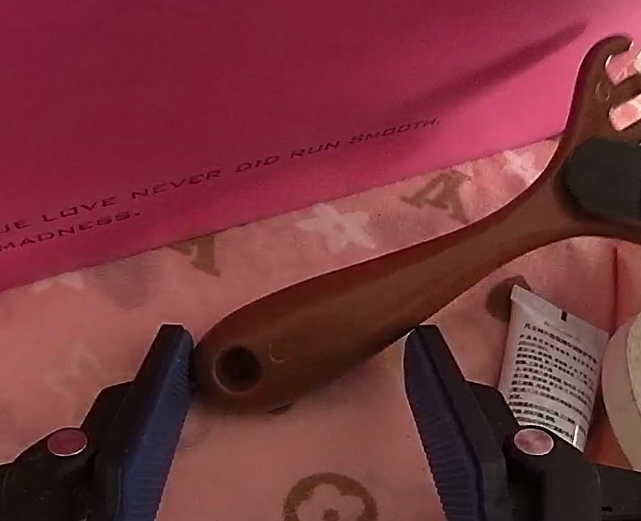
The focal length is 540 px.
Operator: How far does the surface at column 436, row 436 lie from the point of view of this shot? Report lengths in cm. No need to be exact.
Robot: roughly 10 cm
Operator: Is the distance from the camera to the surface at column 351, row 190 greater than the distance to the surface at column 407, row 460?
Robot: yes
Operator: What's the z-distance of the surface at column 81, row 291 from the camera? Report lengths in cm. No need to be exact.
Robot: roughly 12 cm
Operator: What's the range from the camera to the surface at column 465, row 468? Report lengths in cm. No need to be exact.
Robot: roughly 8 cm
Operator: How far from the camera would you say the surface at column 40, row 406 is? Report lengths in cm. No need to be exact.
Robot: roughly 11 cm
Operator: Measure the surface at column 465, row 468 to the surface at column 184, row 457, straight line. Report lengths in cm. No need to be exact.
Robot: roughly 6 cm
